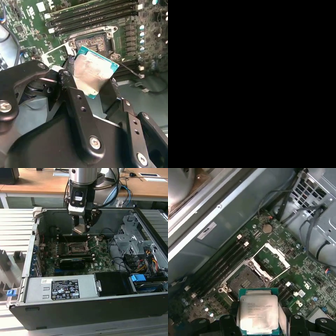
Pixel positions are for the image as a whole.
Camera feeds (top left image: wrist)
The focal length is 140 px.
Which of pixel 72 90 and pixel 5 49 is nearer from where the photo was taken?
pixel 72 90

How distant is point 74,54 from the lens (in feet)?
0.89

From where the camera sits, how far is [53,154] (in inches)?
2.18

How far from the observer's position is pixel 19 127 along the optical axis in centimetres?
28.4

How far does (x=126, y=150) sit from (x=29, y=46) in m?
0.26

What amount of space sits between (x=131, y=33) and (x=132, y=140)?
221 mm

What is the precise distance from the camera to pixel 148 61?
0.947 feet

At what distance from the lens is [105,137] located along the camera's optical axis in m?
0.08

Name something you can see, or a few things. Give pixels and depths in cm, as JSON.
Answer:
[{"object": "pale plate", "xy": [91, 71], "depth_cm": 14.4}]

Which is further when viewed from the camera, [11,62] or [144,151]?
[11,62]

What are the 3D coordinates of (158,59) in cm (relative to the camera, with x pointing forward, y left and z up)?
(28.7, -15.3, 5.0)

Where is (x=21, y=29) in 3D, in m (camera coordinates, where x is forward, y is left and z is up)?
(0.250, 0.114, 0.100)

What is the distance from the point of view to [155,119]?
8.92 inches

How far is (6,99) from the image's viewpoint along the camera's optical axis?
0.06 m

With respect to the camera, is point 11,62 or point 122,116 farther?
point 11,62

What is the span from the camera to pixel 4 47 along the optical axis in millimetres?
282
